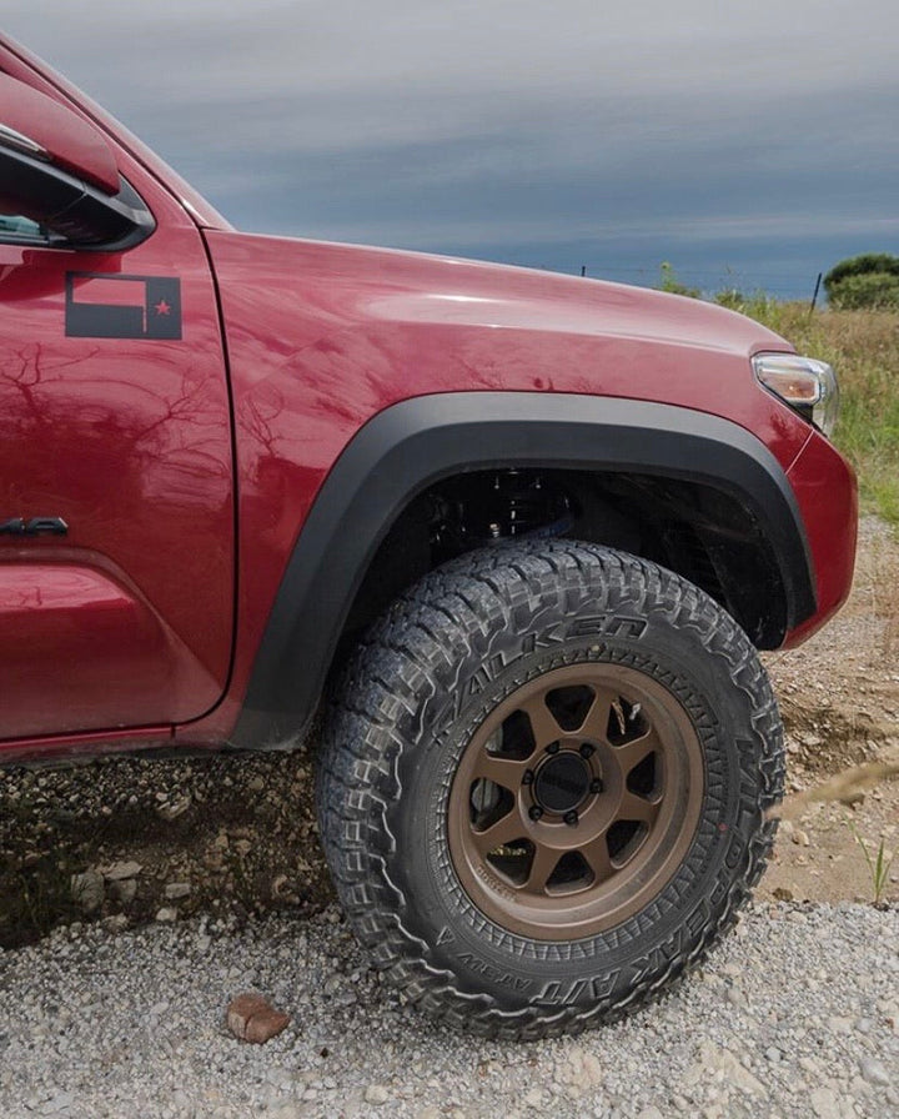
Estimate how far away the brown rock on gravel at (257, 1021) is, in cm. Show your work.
Edge pixels: (224, 1019), (290, 1019)
Actual size ~ 13.3 cm
Size in the image = 290 - 224 = 66 px
Focal length ~ 990 px
Distance = focal length * actual size / size in the image = 990 * 13.3 / 66 = 199.5 cm
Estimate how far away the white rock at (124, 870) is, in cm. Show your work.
Edge pixels: (102, 875), (142, 867)
Actual size ~ 10.6 cm
Size in the image = sqrt((142 - 102)**2 + (875 - 867)**2) = 41 px
Distance = focal length * actual size / size in the image = 990 * 10.6 / 41 = 256.0 cm
